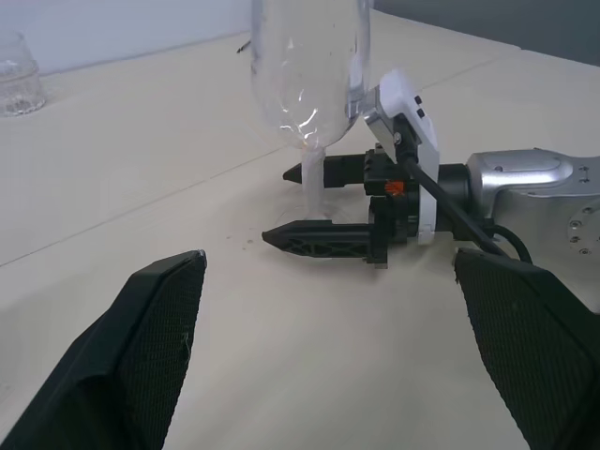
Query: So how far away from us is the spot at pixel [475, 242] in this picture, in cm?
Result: Roughly 19.8 cm.
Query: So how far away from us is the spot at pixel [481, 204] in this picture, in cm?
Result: Roughly 23.1 cm.
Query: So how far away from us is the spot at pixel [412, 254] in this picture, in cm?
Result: Roughly 27.5 cm.
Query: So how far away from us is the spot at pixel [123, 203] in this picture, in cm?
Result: Roughly 33.2 cm.
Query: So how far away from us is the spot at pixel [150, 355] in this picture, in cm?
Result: Roughly 6.7 cm.
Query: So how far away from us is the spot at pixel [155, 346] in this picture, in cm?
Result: Roughly 6.9 cm.
